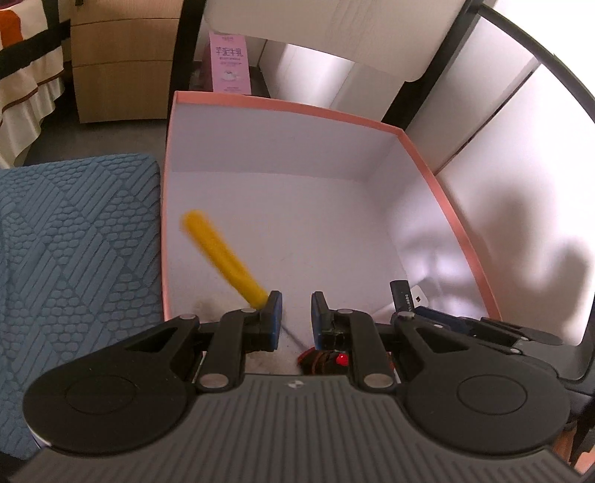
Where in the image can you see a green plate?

not in this picture

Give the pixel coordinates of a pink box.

443,193

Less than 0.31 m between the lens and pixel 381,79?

no

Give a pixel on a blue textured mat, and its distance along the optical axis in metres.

74,252, 0.223 m

